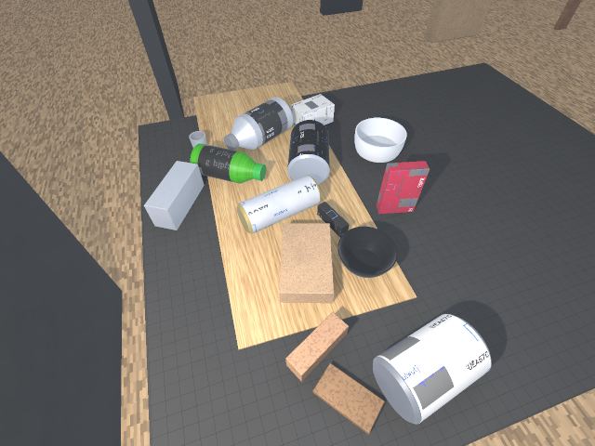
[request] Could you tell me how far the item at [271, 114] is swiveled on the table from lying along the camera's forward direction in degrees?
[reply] 44
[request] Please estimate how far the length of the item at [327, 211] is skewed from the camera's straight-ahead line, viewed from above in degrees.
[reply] 35
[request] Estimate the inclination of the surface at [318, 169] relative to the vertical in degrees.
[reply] 0
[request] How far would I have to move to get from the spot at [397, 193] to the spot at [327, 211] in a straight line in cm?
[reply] 11.5
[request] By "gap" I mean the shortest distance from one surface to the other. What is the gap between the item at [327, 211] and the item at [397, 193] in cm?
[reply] 7.3
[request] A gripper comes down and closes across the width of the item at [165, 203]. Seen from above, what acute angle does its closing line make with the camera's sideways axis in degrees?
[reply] 14
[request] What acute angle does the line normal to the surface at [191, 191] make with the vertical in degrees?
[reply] 90
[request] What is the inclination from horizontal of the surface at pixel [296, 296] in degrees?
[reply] 88
